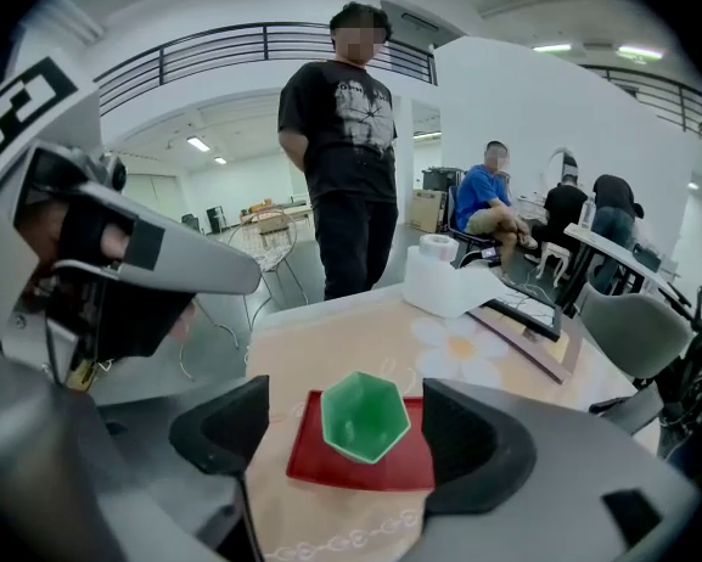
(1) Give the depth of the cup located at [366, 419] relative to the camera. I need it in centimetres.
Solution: It's 15.6cm away.
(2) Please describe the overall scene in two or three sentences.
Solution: The photo shows a bright indoor space with white walls and a railed upper level, viewed from behind a gripper. In front of the gripper is a table with a floral covering, on which a green hexagonal cup stands on a red tray beside a white roll and other items. One person stands beyond the table, and several other people are in the background.
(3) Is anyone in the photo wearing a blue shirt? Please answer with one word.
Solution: Yes
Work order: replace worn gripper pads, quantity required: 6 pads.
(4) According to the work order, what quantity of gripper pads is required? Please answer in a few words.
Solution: 6 pads
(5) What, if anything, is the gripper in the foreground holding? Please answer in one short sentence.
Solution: The gripper does not appear to be holding anything, as its jaws are open on either side of a green cup.
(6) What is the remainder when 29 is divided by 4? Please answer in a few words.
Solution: The remainder is 1
